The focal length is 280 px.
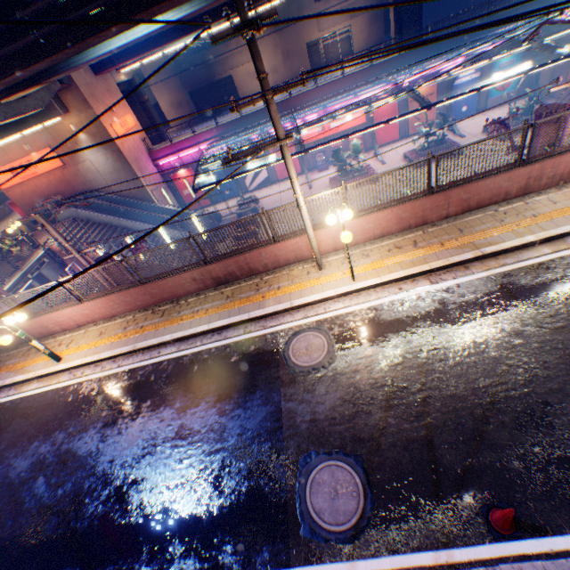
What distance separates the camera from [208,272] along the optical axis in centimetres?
1005

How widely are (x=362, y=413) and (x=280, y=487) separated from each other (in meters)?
2.16

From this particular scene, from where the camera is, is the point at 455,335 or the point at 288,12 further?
the point at 288,12

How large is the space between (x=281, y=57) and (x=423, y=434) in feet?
164

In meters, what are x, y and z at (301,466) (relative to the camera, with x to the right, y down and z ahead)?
(0.33, 3.61, 5.67)

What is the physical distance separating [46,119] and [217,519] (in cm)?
2657

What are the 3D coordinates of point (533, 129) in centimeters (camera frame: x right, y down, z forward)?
(659, -413, 757)

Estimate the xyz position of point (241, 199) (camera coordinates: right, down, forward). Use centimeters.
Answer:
(-453, -901, 2988)

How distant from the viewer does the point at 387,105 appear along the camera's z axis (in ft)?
89.1

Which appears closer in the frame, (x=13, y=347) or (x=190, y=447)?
(x=190, y=447)

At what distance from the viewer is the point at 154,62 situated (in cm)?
4012

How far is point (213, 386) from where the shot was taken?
7.69 m

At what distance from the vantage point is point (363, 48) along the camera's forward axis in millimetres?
40562

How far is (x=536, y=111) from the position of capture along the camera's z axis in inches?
402

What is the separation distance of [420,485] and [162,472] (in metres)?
5.40

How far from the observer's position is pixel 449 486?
15.6 feet

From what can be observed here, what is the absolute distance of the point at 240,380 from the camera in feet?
24.8

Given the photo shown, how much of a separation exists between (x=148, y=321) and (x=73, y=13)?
10601mm

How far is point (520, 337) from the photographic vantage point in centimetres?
612

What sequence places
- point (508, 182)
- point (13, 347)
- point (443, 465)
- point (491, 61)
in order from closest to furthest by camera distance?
point (443, 465)
point (508, 182)
point (13, 347)
point (491, 61)

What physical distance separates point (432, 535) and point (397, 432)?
1532mm

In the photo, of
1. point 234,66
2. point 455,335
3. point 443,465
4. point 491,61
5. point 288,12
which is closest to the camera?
point 443,465

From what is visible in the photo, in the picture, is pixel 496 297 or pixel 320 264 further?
pixel 320 264
